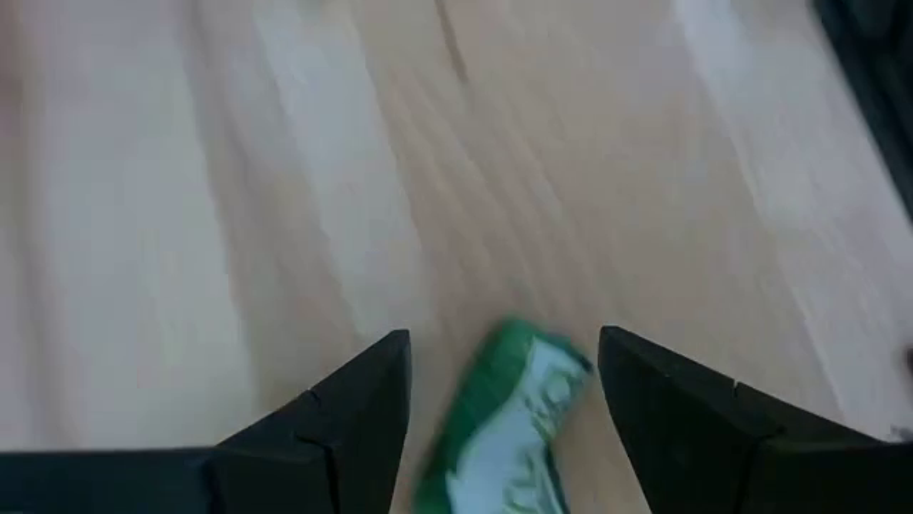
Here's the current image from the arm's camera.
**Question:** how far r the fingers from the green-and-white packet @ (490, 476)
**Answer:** 29 mm

